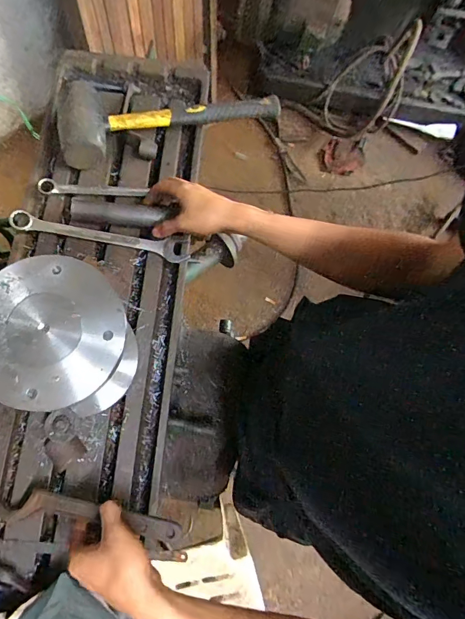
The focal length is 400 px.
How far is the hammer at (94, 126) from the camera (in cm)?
63.9
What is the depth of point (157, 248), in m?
0.600
